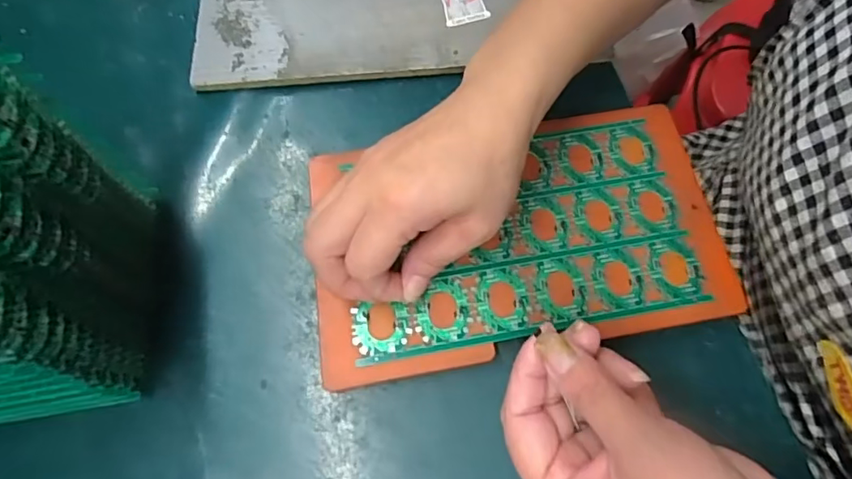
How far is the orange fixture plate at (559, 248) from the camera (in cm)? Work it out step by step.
Opposite edges: (317, 289), (711, 212)
Actual size ≈ 24.1 cm
Size in the image = √((711 − 317)² + (289 − 212)²) = 401 px
Focal length ≈ 530 px
Depth = focal length × actual size ÷ size in the image = 530 × 24.1 ÷ 401 = 31.9 cm
